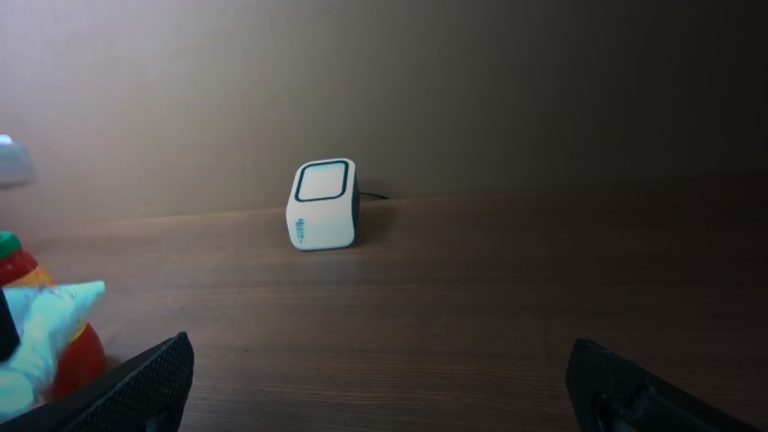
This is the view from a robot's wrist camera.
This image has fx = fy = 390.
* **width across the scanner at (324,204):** 9cm
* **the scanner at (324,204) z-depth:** 50cm
